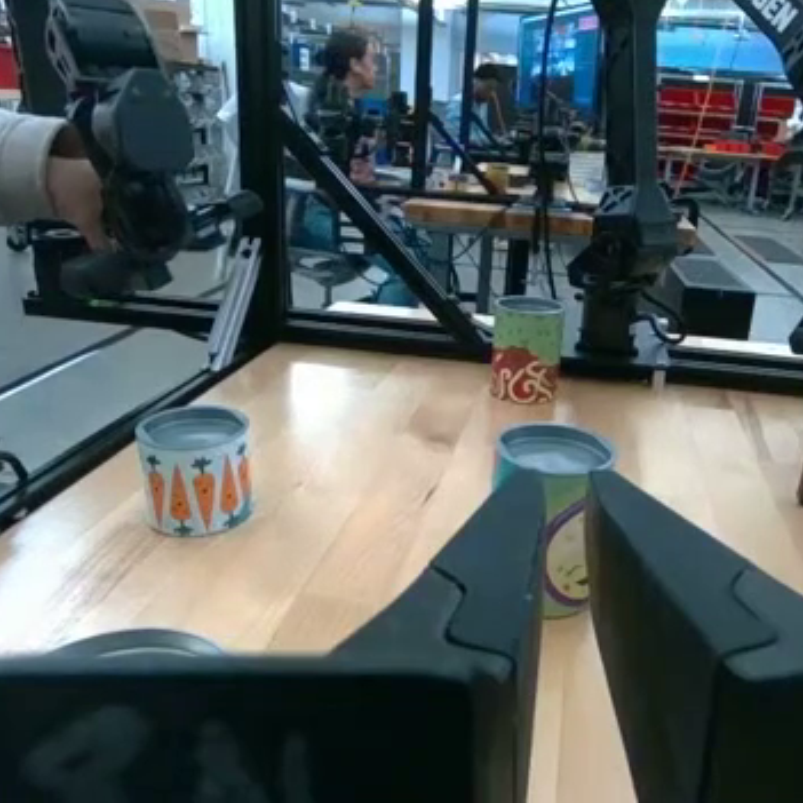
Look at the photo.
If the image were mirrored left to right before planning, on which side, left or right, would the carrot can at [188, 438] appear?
Right
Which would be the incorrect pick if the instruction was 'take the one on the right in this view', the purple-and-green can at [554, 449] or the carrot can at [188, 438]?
The carrot can
